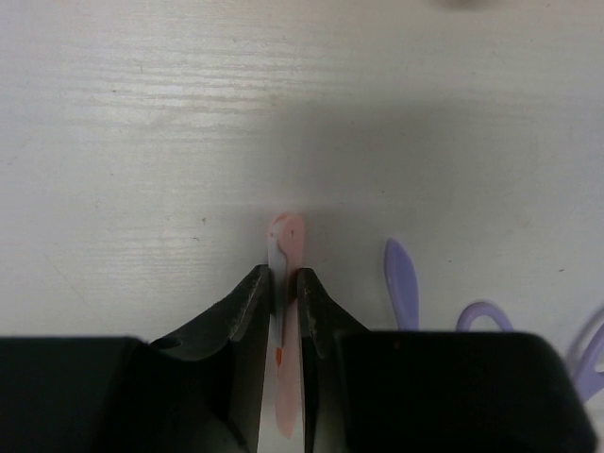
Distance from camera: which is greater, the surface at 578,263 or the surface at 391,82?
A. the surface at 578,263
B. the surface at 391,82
A
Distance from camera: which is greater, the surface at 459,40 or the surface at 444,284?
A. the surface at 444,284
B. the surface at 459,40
A
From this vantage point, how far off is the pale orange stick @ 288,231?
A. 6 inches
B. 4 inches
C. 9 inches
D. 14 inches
A
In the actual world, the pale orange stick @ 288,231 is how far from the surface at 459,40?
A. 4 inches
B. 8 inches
A
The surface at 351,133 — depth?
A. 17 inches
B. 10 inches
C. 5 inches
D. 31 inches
C
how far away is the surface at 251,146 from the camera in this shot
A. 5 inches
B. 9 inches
A
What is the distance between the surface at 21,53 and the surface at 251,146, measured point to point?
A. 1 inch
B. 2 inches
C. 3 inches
C
